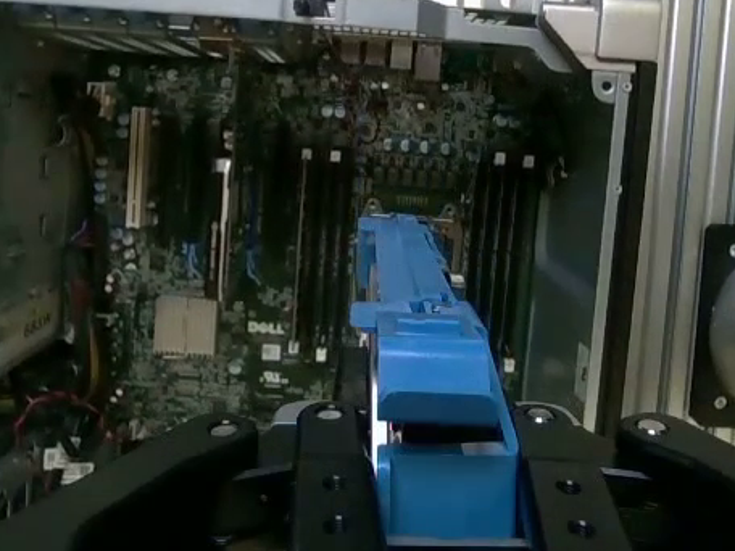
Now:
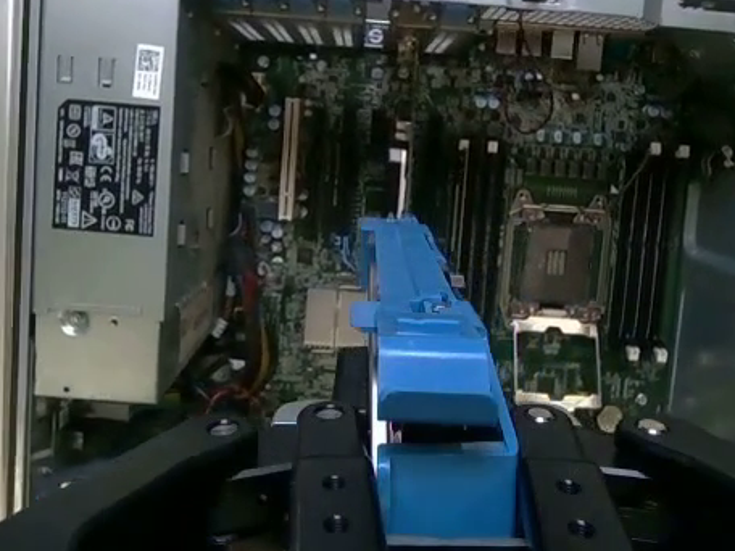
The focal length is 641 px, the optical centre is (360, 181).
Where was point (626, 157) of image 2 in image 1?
[476, 166]
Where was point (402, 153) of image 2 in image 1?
[226, 163]
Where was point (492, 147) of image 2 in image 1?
[335, 156]
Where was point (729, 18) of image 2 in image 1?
[517, 32]
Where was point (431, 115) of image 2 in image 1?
[280, 124]
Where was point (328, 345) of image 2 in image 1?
[177, 351]
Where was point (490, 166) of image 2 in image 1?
[338, 175]
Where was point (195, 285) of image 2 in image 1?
[15, 293]
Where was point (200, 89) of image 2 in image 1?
[13, 100]
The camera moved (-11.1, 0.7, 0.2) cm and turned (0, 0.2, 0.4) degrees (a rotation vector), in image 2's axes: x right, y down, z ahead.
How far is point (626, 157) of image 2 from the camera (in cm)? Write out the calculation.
Same point in image 1: (476, 166)
Lens distortion: small
With the camera's turn undone = (476, 166) rotated by (0, -0.2, -0.4) degrees = (474, 165)
Parallax in x = 474 − 626 = -152 px
Pixels from centre = 474 − 360 = 114 px
Depth = (focal length × move right − pixels from centre × move ahead) / parallax = (641 × (-11.1) − 114 × 0.2) / (-152) = (-7115.1 − 22.8) / (-152) = -7137.9 / (-152) = 47.0 cm
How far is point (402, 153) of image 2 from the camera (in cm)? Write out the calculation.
Same point in image 1: (226, 163)
Lens distortion: small
With the camera's turn undone = (226, 163) rotated by (0, -0.2, -0.4) degrees = (224, 164)
Parallax in x = 224 − 402 = -178 px
Pixels from centre = 224 − 360 = -136 px
Depth = (focal length × move right − pixels from centre × move ahead) / parallax = (641 × (-11.1) − (-136) × 0.2) / (-178) = (-7115.1 − (-27.2)) / (-178) = -7087.9 / (-178) = 39.8 cm
